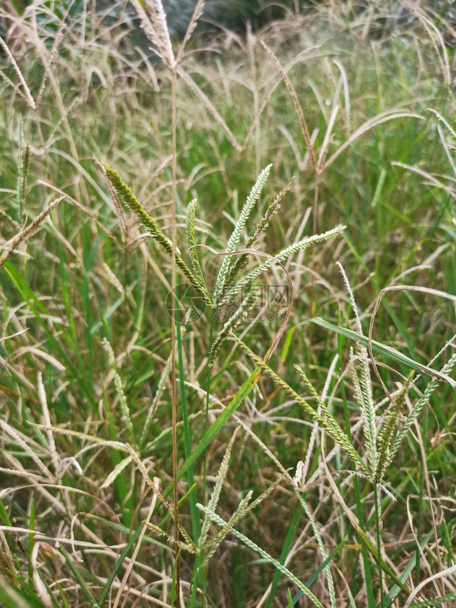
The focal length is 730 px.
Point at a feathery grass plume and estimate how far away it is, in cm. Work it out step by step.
Location: (151, 227)
Endpoints: (104, 163), (211, 304)
Apparent size = √((211 - 104)² + (304 - 163)²) = 177 px
Real size ≈ 7.2 cm
Distance = focal length · real size / apparent size = 730 · 7.2 / 177 = 29.7 cm
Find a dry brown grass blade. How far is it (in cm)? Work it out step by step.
Location: (295, 104)
Endpoints: (261, 40), (316, 173)
Apparent size = √((316 - 261)² + (173 - 40)²) = 144 px
Real size ≈ 9.4 cm
Distance = focal length · real size / apparent size = 730 · 9.4 / 144 = 47.7 cm
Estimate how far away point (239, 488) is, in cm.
54.7
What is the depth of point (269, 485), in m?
0.550
